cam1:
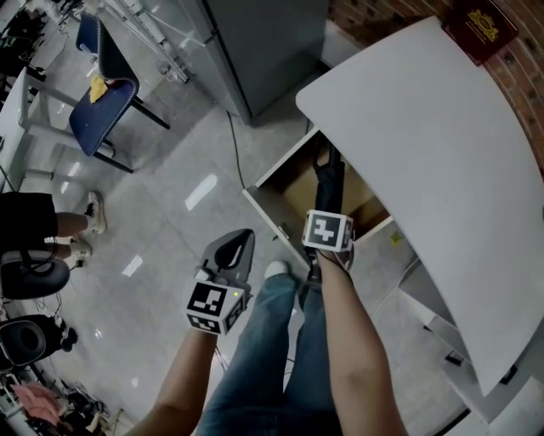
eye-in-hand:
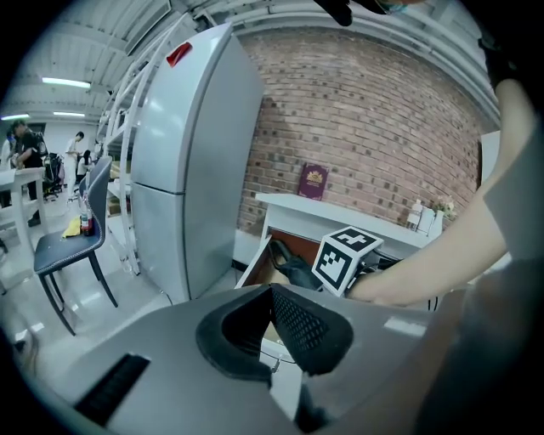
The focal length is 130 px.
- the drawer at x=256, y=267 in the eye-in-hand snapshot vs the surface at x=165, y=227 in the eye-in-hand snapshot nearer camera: The drawer at x=256, y=267 in the eye-in-hand snapshot.
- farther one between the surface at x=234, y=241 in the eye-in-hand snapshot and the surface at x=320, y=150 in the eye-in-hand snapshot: The surface at x=234, y=241 in the eye-in-hand snapshot.
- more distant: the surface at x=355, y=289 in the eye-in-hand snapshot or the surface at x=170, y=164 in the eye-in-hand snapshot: The surface at x=170, y=164 in the eye-in-hand snapshot.
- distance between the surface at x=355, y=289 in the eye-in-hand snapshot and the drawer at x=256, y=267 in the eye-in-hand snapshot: 26.9 centimeters.
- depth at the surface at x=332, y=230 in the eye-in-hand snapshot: 33.8 centimeters.
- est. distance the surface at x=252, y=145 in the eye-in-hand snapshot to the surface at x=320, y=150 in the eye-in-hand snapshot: 49.7 centimeters.
